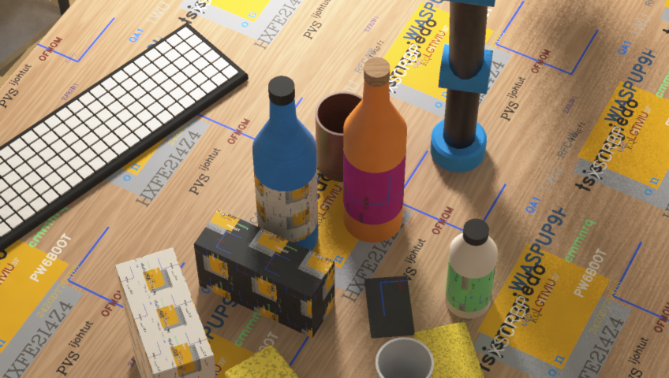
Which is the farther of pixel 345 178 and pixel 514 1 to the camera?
pixel 514 1

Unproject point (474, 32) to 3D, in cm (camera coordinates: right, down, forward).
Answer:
(15.9, -17.8, 183.3)

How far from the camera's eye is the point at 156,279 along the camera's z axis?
1776 mm

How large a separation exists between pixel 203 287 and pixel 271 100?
31.0cm

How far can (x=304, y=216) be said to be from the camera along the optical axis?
1.962 metres

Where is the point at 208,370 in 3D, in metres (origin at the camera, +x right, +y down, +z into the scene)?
(-0.136, 0.197, 1.741)

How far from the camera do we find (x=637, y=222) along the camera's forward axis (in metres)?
2.063

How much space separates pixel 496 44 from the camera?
2.238 meters

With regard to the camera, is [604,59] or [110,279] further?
[604,59]

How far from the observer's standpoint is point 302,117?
2164mm

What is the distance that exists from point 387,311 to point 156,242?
310mm

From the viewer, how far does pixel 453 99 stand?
2.014 m

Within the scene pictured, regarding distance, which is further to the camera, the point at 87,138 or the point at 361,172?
the point at 87,138

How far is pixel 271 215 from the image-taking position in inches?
77.02

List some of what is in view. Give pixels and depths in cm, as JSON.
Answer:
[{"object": "box", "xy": [163, 319], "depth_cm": 174.6}]

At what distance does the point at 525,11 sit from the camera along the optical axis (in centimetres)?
227.4

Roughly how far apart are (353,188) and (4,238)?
1.474 ft

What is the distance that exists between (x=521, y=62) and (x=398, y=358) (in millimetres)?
538
